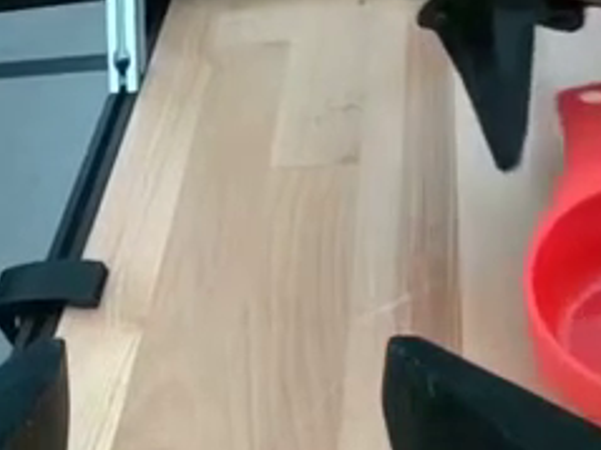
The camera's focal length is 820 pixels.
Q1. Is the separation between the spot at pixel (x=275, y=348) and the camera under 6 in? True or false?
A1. False.

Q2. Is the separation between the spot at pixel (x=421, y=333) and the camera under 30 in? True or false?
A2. True.

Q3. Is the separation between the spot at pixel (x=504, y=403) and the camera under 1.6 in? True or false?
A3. False.

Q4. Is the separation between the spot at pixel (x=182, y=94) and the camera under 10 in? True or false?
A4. False.

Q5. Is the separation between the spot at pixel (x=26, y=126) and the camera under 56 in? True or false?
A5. False.

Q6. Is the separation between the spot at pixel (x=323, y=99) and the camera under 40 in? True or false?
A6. True.

